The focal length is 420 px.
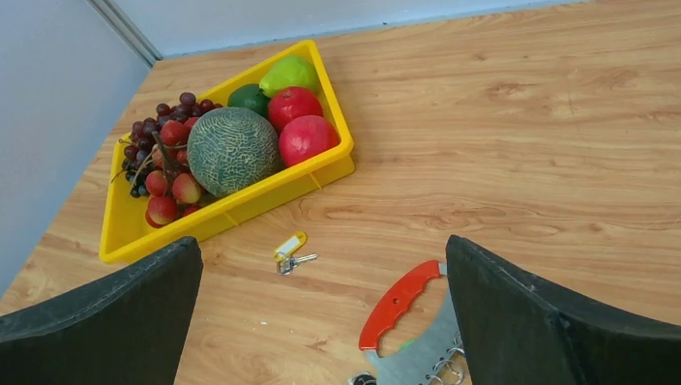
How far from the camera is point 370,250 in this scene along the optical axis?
471mm

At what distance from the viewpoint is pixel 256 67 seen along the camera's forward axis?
640 mm

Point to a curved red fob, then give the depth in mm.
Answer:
(398, 304), 420 mm

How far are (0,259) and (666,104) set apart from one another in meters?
0.992

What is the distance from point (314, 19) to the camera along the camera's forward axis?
745mm

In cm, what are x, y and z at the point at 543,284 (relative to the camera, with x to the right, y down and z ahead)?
(4.7, 2.2, 9.8)

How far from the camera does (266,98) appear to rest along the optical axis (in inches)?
23.50

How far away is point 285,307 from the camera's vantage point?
1.541 ft

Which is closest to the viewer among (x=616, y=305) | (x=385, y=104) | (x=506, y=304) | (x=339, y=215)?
(x=506, y=304)

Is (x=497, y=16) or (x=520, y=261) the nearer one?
(x=520, y=261)

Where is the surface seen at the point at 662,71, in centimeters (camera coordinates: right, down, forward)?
(35.0, -13.2, 46.3)

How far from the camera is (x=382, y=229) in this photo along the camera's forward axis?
18.87 inches

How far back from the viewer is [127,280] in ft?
0.323

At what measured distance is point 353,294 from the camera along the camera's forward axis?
17.70 inches

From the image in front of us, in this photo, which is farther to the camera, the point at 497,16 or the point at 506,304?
the point at 497,16

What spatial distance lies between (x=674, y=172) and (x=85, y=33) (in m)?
0.980

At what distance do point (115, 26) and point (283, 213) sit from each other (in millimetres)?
651

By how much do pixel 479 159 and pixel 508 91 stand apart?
10.6cm
